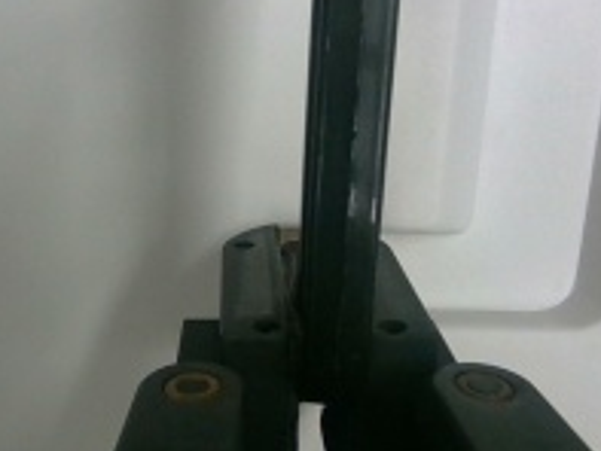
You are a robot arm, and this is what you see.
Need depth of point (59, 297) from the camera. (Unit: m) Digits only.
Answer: 0.169
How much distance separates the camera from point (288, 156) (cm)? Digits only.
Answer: 16.6
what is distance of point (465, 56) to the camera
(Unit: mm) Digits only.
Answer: 169
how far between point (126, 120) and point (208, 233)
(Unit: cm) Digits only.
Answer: 3.5
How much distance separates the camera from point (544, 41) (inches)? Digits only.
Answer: 6.7
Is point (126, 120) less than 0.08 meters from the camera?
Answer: no
